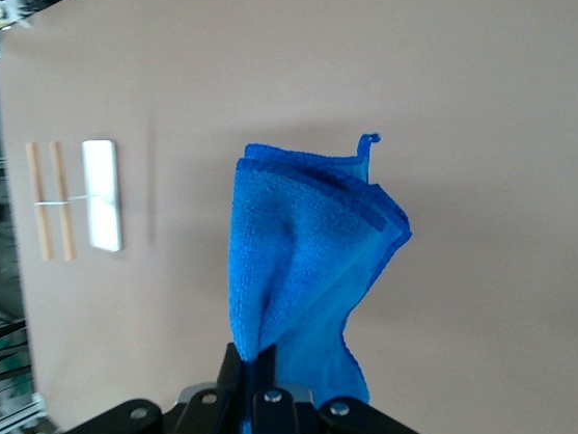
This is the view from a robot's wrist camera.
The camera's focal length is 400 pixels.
The towel at (305, 248) to the spot at pixel (152, 63), how far? Measure in cm. Return JSON. -> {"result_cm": 69.0}
Report the depth value at the towel at (305, 248). Measure in cm. Return JSON. -> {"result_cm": 14.6}
Where along the depth axis is the spot at pixel (388, 291), counting from the camera? Measure in cm. Return JSON. -> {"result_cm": 50.8}
Please tell me the depth of the spot at pixel (368, 273) as seen from the camera. Measure in cm. Return JSON. -> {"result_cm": 15.2}
